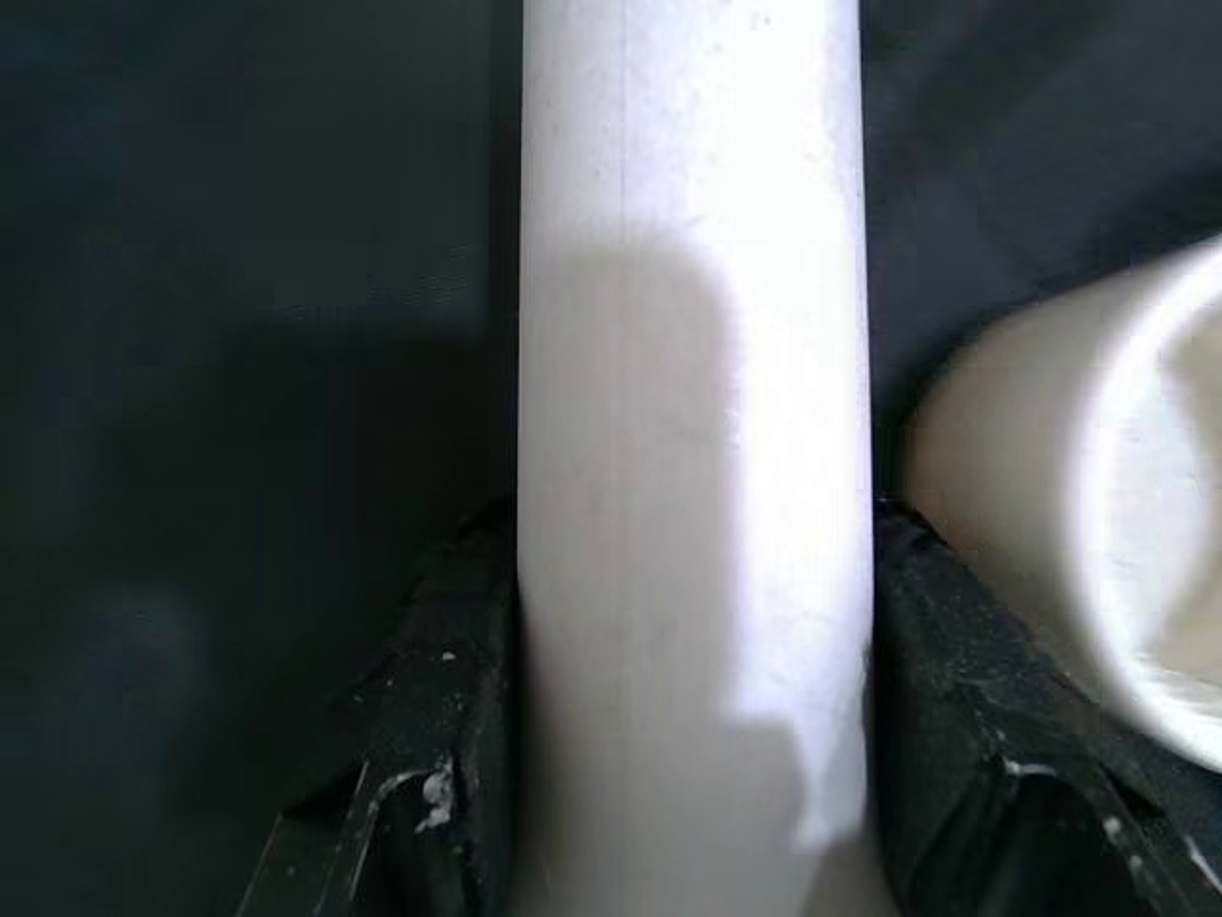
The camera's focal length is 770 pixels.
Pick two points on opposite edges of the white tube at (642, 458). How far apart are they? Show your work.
Real size ≈ 3.5 cm
Edges: (520, 458), (867, 458)
Size in pixels = 867 - 520 = 347 px
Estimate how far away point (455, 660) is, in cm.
6.9
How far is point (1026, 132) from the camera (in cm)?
12.3
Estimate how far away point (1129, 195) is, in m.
0.124
